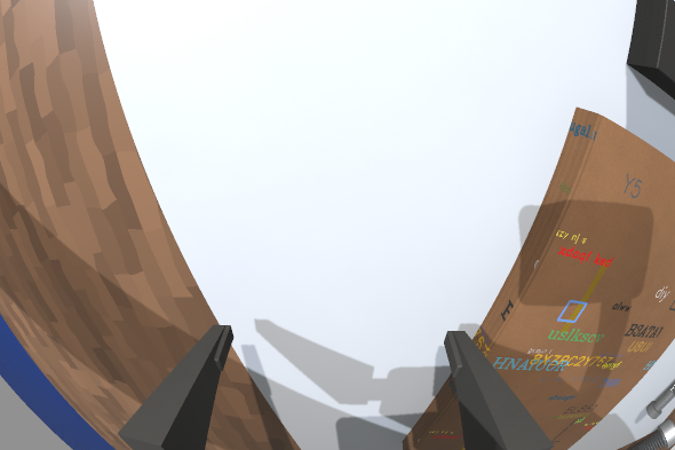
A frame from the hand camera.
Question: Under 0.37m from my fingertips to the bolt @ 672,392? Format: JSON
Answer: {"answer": true}

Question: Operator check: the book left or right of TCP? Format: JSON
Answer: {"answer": "right"}

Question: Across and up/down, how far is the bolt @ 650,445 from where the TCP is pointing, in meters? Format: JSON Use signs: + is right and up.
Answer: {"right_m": 0.332, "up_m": -0.192}

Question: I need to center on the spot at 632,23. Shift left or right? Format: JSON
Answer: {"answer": "right"}

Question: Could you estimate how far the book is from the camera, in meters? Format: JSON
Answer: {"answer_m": 0.098}

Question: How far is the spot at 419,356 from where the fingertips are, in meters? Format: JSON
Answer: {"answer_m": 0.044}

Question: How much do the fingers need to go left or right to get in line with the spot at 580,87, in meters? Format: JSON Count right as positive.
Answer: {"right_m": 0.076}

